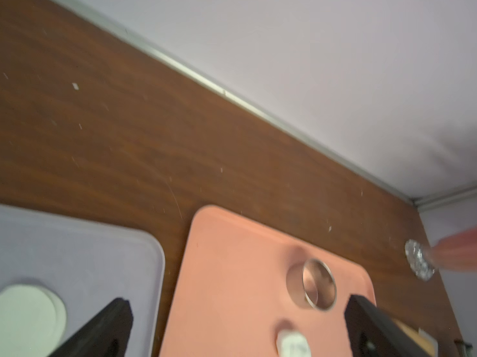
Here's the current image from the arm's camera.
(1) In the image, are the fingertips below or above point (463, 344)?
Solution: Above.
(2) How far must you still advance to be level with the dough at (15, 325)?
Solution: Approx. 51 millimeters.
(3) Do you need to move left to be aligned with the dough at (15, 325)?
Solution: Yes.
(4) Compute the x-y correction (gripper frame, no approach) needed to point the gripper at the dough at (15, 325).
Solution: Left by 188 millimeters / down by 110 millimeters.
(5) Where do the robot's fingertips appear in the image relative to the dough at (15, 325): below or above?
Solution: Above.
